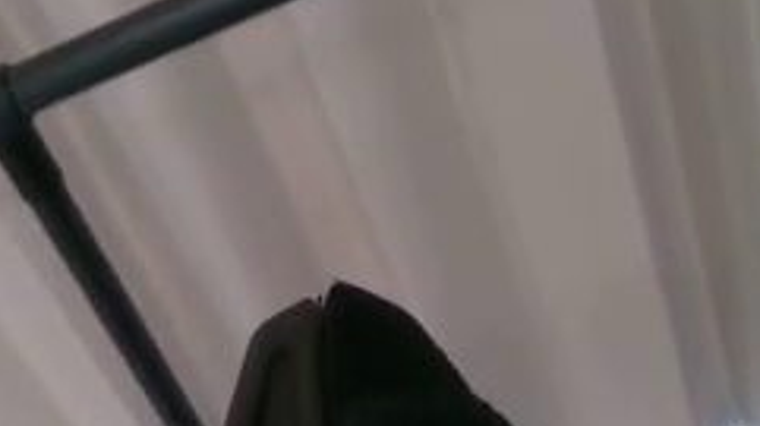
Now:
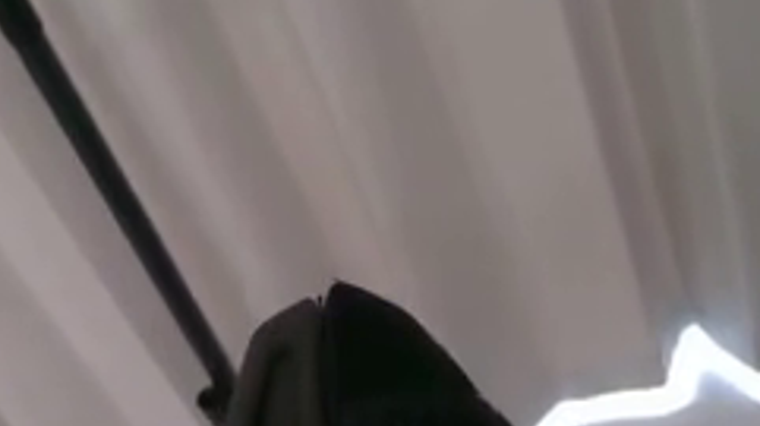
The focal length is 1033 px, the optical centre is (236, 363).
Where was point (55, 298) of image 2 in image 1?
[63, 396]
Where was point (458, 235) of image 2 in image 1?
[500, 339]
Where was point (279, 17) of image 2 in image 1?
[316, 110]
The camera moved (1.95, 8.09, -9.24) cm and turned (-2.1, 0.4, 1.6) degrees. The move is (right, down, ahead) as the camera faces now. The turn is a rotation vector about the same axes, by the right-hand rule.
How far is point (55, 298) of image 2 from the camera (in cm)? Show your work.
In image 1: (63, 396)
Lens distortion: small
With the camera's turn undone = (63, 396) rotated by (2.1, -0.4, -1.6) degrees = (56, 363)
Parallax in y = 363 - 298 = 65 px
Pixels from centre = 363 - 363 = 0 px
Depth = (focal length * move down - pixels from centre * move ahead) / parallax = (1033 * 8.09 - 0 * (-9.24)) / 65 = (8356.97 - 0) / 65 = 8356.97 / 65 = 128.6 cm
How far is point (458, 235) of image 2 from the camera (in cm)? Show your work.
In image 1: (500, 339)
Lens distortion: small
With the camera's turn undone = (500, 339) rotated by (2.1, -0.4, -1.6) degrees = (491, 294)
Parallax in y = 294 - 235 = 59 px
Pixels from centre = 294 - 363 = -69 px
Depth = (focal length * move down - pixels from centre * move ahead) / parallax = (1033 * 8.09 - (-69) * (-9.24)) / 59 = (8356.97 - 637.56) / 59 = 7719.41 / 59 = 130.8 cm
